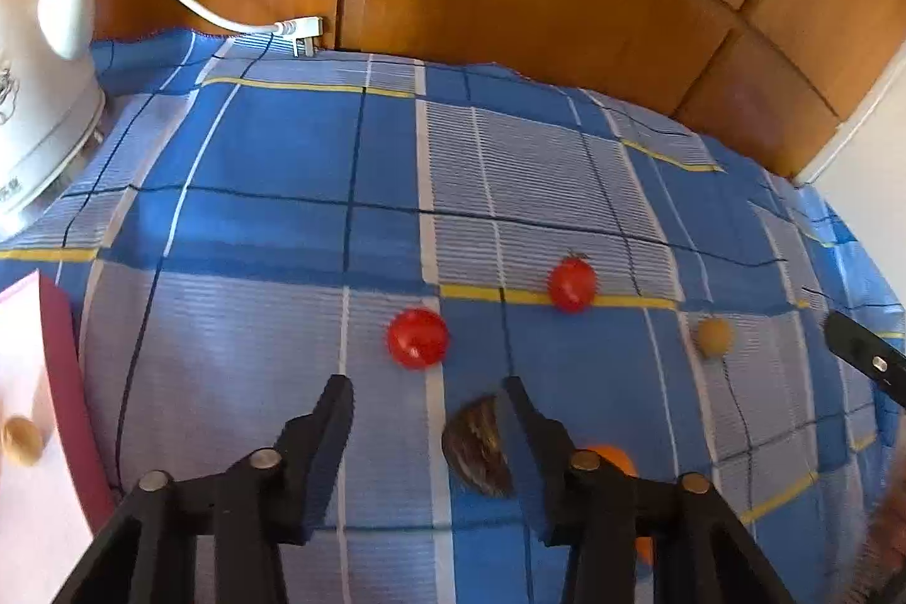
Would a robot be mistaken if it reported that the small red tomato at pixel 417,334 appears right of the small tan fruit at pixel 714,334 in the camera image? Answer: yes
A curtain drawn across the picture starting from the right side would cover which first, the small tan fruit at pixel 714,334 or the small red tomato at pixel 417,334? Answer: the small tan fruit
